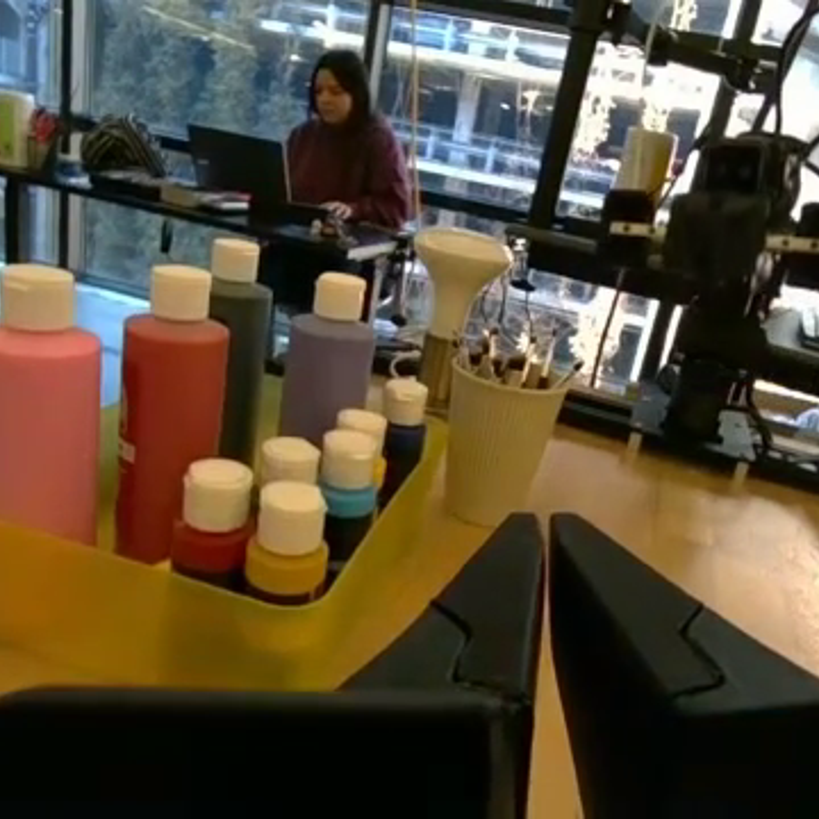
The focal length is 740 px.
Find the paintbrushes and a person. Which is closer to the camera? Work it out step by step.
Paintbrushes: at (506, 360), depth ≈ 49.6 cm
Person: at (342, 137), depth ≈ 236.8 cm
Comparison: 49.6 < 236.8
Answer: paintbrushes
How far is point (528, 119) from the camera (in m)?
3.32
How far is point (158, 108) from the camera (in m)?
3.55
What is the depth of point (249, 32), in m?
3.36
